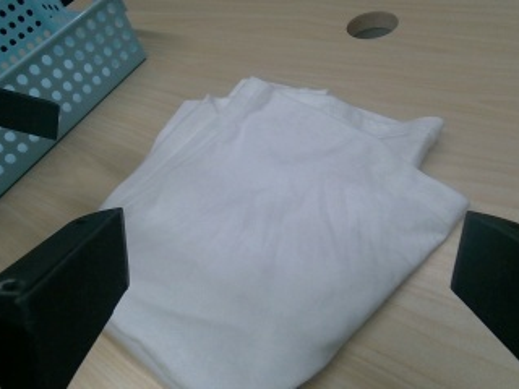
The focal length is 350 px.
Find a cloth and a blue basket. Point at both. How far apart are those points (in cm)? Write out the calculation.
Cloth: at (289, 214), depth ≈ 22.6 cm
Blue basket: at (52, 52), depth ≈ 33.9 cm
Offset in the image plane ≈ 26.5 cm
Depth offset = 33.9 - 22.6 = 11.3 cm
Distance = √(offset in the image plane² + depth offset²) = √(26.5² + 11.3²) = 28.8 cm
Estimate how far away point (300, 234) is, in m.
0.218
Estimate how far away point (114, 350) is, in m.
0.221
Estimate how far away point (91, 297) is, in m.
0.071
